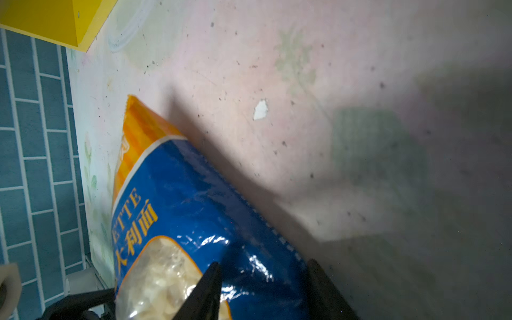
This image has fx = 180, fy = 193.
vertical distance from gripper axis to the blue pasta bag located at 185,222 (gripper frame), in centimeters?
up 1.2

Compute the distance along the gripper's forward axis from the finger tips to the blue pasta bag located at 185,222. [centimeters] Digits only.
1.9

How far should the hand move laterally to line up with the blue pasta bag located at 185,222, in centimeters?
left 4.2

